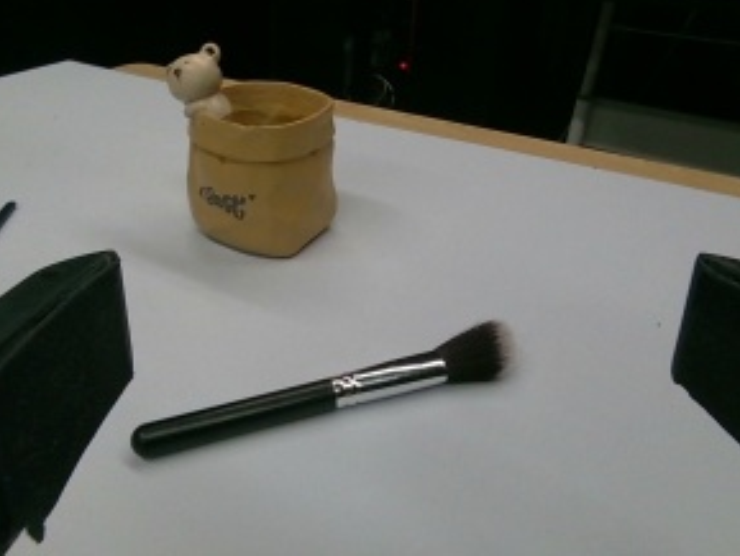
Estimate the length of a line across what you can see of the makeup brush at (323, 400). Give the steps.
True span ≈ 14.4 cm
Opposite edges: (140, 455), (508, 345)
Span in pixels = √((508 - 140)² + (455 - 345)²) = 384 px
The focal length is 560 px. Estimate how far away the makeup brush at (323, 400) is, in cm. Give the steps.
Depth = focal length × true span / span in pixels = 560 × 14.4 / 384 = 21.0 cm
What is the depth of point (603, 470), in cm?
19.4
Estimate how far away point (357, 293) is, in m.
0.280
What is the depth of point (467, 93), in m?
1.815
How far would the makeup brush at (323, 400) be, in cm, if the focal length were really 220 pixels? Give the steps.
Depth = focal length × true span / span in pixels = 220 × 14.4 / 384 = 8.2 cm
